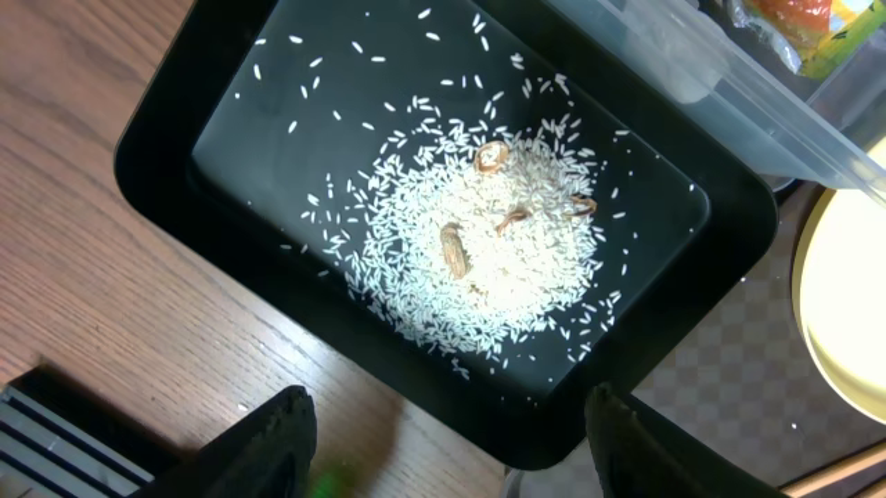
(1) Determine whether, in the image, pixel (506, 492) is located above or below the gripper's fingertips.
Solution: Below
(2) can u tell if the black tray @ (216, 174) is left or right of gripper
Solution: left
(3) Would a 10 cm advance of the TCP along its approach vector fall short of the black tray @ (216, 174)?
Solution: Yes
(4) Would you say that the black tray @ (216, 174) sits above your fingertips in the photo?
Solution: Yes
